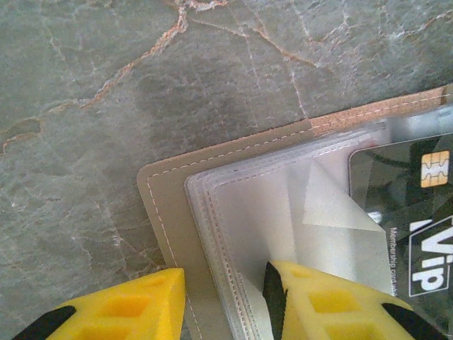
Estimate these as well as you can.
Q: TCP to the dark credit card near [401, 180], side/vertical/depth components?
(A) 2.2 in right, 1.2 in up, 0.3 in forward
(B) 2.2 in left, 1.2 in up, 0.3 in forward
(C) 2.2 in right, 1.2 in down, 0.3 in forward
(D) 2.2 in left, 1.2 in down, 0.3 in forward
A: A
